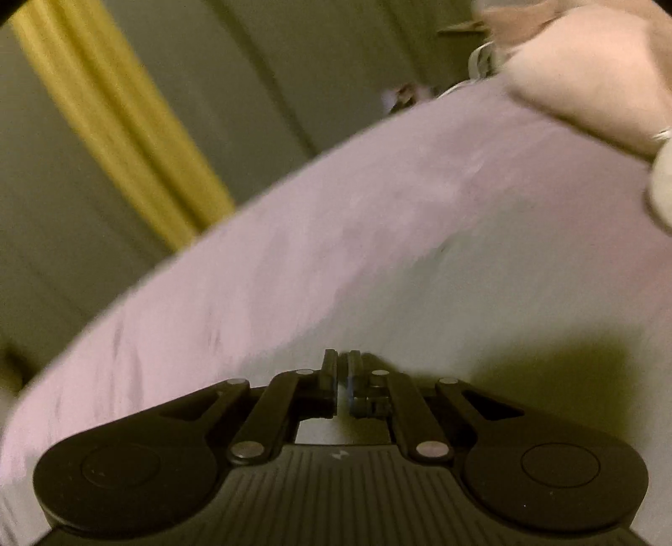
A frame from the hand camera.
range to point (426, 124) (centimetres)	35
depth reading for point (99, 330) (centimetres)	40
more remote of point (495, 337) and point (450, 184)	point (450, 184)
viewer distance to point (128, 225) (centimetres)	94
